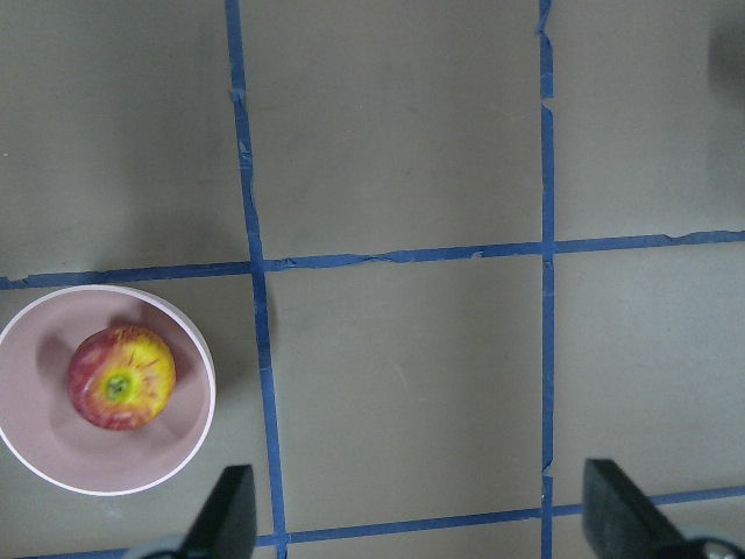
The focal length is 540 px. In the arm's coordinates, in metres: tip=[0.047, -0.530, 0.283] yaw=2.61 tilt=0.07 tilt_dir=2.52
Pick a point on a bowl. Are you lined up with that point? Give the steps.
Bowl: pixel (86, 459)
Where the gripper would land: (366, 318)
Error right in the image ≈ -0.210 m
Error up in the image ≈ -0.095 m
Image right, in the arm's axes = (cos(yaw), sin(yaw)) = (cos(2.61), sin(2.61)) = (-0.862, 0.507)
Image up, in the arm's axes = (-sin(yaw), cos(yaw)) = (-0.507, -0.862)
Move = error right × image right + error up × image up = -0.210 × (-0.862, 0.507) + (-0.095) × (-0.507, -0.862) = (0.229, -0.025) m
Goal = tip + move = (0.047, -0.530) + (0.229, -0.025) = (0.276, -0.555) m
Distance to move = √(0.229² + (-0.025)²) = 0.230 m
Lined up (within 0.02 m)? 0.230 ≥ 0.02, so no
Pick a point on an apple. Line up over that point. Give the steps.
Apple: pixel (122, 369)
Where the gripper would land: (366, 318)
Error right in the image ≈ -0.175 m
Error up in the image ≈ -0.024 m
Image right, in the arm's axes = (cos(yaw), sin(yaw)) = (cos(2.61), sin(2.61)) = (-0.862, 0.507)
Image up, in the arm's axes = (-sin(yaw), cos(yaw)) = (-0.507, -0.862)
Move = error right × image right + error up × image up = -0.175 × (-0.862, 0.507) + (-0.024) × (-0.507, -0.862) = (0.163, -0.068) m
Goal = tip + move = (0.047, -0.530) + (0.163, -0.068) = (0.210, -0.598) m
Distance to move = √(0.163² + (-0.068)²) = 0.177 m
Lined up before moving (within 0.02 m)? 0.177 ≥ 0.02, so no
